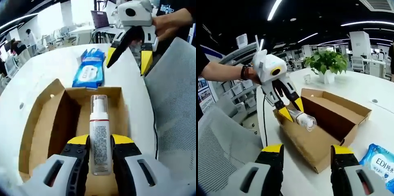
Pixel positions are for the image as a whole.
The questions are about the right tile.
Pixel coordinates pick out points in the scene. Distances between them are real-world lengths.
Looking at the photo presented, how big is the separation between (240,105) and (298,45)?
237.16 inches

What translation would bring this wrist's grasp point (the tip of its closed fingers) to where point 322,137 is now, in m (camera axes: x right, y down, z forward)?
(0.068, 0.075, 0.156)

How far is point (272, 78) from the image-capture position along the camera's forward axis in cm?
21.7

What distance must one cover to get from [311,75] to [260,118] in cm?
86.0

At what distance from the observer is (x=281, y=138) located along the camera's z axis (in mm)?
328

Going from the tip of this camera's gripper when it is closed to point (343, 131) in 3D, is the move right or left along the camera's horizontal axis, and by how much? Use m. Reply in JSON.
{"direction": "right", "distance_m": 0.123}

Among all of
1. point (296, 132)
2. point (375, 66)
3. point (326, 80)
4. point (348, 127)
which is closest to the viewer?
point (348, 127)

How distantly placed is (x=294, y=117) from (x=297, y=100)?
0.157 feet

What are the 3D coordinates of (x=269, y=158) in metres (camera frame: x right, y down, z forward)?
(-0.030, 0.059, 0.068)

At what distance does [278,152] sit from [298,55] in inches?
271.12

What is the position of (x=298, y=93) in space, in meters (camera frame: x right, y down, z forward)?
(0.021, -0.037, 0.688)

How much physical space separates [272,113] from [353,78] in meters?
0.823

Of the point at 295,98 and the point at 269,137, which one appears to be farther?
the point at 269,137

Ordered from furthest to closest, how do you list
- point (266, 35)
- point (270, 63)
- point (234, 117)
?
point (266, 35) → point (234, 117) → point (270, 63)

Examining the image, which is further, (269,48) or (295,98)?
(269,48)

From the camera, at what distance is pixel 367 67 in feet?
7.423

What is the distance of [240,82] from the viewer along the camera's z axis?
1966mm

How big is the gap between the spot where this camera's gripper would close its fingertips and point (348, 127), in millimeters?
155

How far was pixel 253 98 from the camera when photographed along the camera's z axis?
2333 mm

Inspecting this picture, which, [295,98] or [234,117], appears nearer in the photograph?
[295,98]

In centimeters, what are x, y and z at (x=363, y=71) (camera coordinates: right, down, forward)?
(234.0, -103.0, 228.7)

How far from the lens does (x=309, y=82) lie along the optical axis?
84.0cm

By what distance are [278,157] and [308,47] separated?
22.735 ft

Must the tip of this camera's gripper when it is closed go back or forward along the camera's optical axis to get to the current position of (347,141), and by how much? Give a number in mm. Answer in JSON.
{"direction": "forward", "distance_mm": 52}

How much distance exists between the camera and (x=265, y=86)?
226 millimetres

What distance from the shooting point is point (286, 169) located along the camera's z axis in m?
0.202

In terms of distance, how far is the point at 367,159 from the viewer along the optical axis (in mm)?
119
